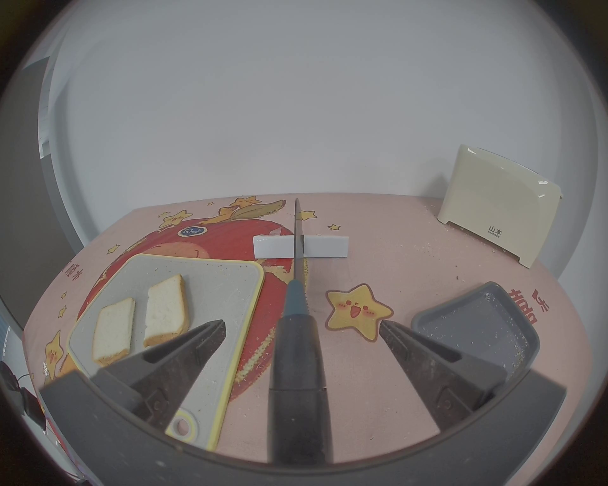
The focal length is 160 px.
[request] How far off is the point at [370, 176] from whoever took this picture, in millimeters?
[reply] ~383 mm
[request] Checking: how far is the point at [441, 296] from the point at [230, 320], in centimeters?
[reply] ~21.6 cm
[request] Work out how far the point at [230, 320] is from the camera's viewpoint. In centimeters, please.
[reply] ~13.2 cm
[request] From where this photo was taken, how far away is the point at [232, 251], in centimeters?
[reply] ~22.0 cm
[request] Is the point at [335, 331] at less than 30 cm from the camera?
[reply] Yep
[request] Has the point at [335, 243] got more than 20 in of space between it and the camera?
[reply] Nope
